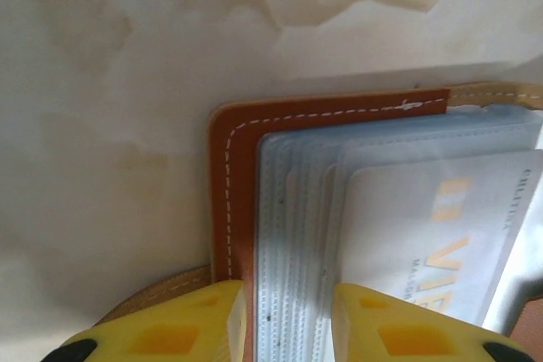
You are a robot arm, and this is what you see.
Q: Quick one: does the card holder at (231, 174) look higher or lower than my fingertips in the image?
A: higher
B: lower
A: A
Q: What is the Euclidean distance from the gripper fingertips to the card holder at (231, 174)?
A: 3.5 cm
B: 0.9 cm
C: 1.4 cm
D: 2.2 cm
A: A
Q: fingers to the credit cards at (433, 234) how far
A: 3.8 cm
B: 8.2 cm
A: A
